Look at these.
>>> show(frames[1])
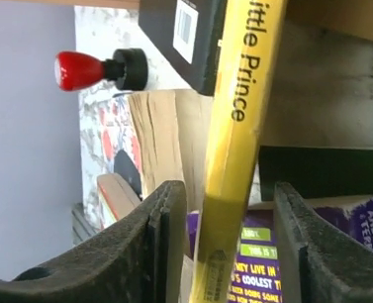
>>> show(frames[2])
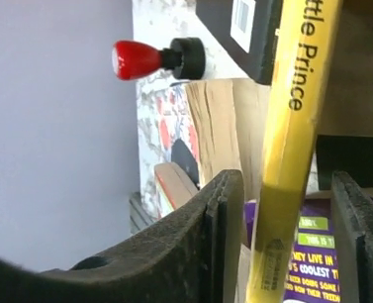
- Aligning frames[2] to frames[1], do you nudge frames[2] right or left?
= left
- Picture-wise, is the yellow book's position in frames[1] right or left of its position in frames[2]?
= left
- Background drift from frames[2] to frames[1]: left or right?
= left
